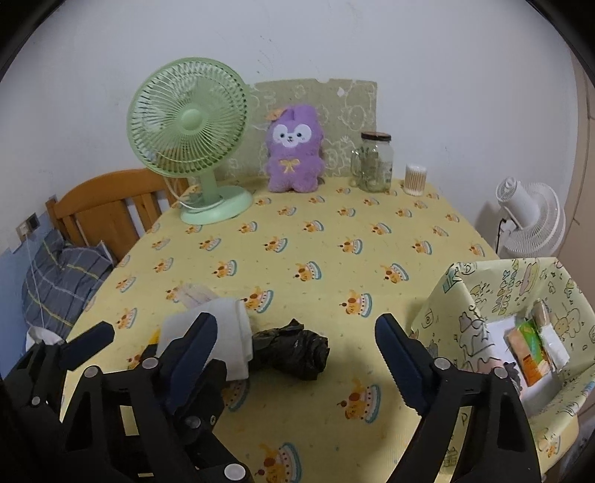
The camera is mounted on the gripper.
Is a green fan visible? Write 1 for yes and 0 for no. 1
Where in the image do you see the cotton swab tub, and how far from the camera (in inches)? (415, 180), 19.0 inches
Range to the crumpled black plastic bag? 7.1 inches
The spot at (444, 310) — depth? 5.8 inches
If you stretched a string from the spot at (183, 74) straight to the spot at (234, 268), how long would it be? 12.8 inches
